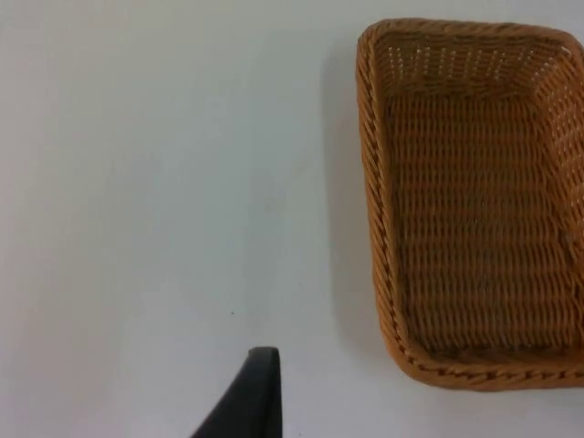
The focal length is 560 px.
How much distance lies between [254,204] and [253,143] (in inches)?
2.35

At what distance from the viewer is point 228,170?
471mm

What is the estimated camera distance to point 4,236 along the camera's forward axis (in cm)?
42.9

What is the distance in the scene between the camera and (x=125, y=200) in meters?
0.451

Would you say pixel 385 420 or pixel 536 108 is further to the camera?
pixel 536 108

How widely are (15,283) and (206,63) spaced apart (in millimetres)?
252

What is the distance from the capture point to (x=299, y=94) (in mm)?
511

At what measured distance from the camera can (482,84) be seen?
0.508 meters

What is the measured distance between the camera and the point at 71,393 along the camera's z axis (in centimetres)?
38.5

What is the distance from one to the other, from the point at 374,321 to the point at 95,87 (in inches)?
12.39

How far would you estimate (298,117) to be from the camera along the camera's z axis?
50.1 centimetres

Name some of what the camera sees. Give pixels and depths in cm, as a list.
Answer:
- woven brown wicker basket [474, 210]: 46.4 cm

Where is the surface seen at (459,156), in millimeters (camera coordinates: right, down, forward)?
(142, -63, 486)

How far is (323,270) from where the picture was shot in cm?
43.9

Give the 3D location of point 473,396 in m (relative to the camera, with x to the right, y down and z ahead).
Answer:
(0.128, 0.121, 0.407)

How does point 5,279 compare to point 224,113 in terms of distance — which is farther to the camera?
point 224,113

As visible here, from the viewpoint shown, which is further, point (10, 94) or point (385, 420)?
point (10, 94)

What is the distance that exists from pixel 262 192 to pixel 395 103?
14.8cm
